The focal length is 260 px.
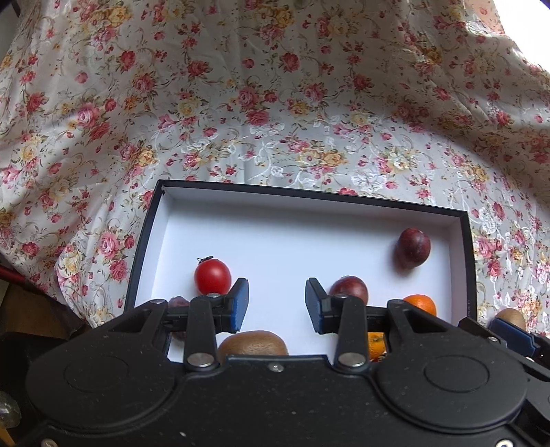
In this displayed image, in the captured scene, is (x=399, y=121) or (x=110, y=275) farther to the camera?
(x=399, y=121)

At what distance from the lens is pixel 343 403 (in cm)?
4.5

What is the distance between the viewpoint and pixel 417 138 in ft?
1.007

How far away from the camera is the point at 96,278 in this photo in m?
0.239

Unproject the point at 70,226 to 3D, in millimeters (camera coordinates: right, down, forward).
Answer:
(-270, 3, 255)

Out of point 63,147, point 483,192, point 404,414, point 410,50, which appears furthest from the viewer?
point 483,192

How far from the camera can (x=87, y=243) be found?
256 mm

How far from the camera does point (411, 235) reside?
21.9 centimetres

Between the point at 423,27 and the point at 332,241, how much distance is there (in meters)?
0.308

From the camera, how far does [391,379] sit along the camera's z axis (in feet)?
0.162

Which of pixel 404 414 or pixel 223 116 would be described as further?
pixel 223 116

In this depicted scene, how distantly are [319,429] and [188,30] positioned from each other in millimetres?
356

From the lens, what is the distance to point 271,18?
236mm

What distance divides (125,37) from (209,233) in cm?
23.9

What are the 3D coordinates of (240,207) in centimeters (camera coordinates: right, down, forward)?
(-3.8, -1.7, 26.0)

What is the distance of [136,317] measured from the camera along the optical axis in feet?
0.267

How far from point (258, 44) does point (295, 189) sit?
19.6 centimetres

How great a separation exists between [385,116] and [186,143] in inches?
10.94

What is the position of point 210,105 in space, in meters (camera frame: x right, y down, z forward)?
(-0.088, -0.156, 0.303)

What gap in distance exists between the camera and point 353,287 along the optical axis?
20.3 cm

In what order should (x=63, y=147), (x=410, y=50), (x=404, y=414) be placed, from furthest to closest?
1. (x=410, y=50)
2. (x=63, y=147)
3. (x=404, y=414)

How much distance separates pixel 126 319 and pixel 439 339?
105mm
